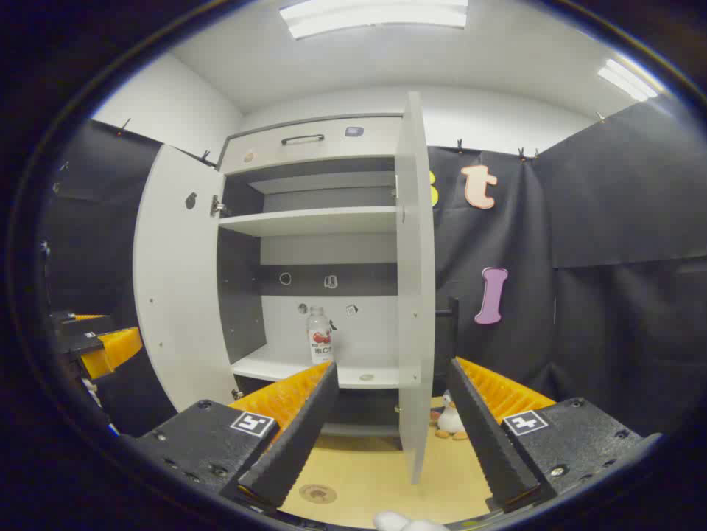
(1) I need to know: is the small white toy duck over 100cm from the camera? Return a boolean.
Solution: false
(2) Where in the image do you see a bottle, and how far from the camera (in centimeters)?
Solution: 319,336, 61.0cm
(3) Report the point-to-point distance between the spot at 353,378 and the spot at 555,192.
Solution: Best guess: 121.3cm.
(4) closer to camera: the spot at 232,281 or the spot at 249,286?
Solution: I'd say the spot at 232,281.
